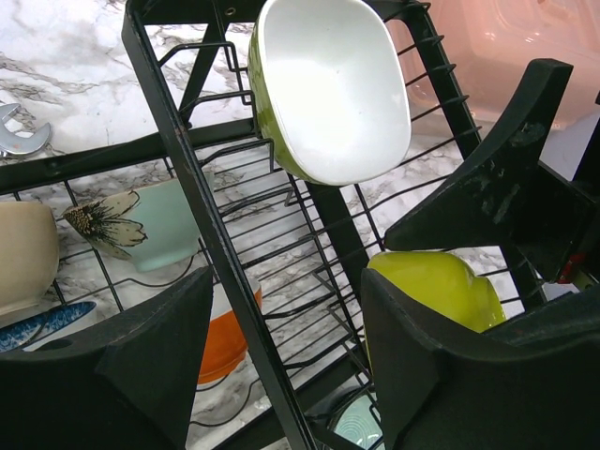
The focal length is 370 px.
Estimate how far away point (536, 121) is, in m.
0.174
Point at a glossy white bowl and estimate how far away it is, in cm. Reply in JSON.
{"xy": [325, 74], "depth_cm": 22.9}
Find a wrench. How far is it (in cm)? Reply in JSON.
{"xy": [13, 145], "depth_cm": 32.1}
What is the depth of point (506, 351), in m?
0.067
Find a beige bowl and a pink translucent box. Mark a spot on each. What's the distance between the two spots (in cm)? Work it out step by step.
Beige bowl: at (28, 227), depth ≈ 24.1 cm
Pink translucent box: at (494, 37), depth ≈ 39.1 cm
Difference in the image plane ≈ 43.9 cm
Depth difference = 39.1 - 24.1 = 15.0 cm
Distance = √(difference in the image plane² + depth difference²) = √(43.9² + 15.0²) = 46.4 cm
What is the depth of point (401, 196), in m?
0.563
